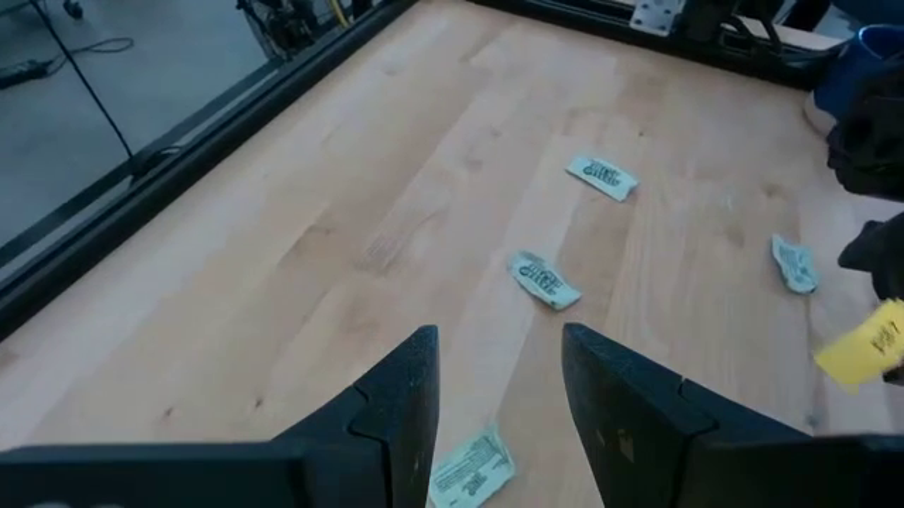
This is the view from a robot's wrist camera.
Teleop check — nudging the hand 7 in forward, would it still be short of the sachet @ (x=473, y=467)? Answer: Nope.
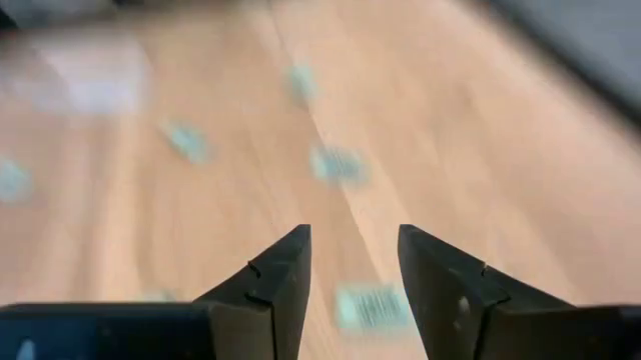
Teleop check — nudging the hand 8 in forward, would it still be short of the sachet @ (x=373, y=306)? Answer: Nope.
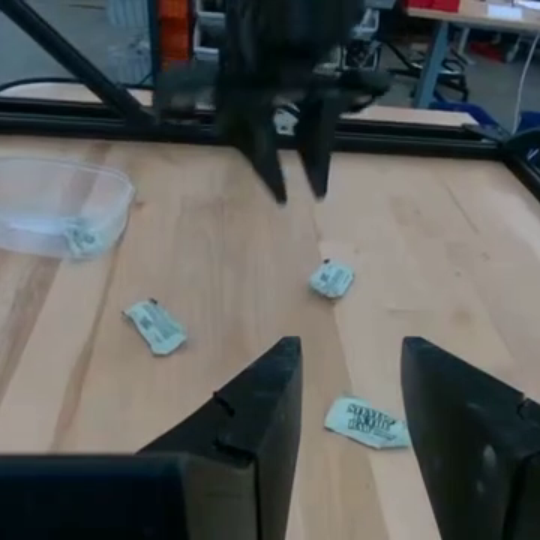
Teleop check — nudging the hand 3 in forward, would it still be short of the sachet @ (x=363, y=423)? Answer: Yep.
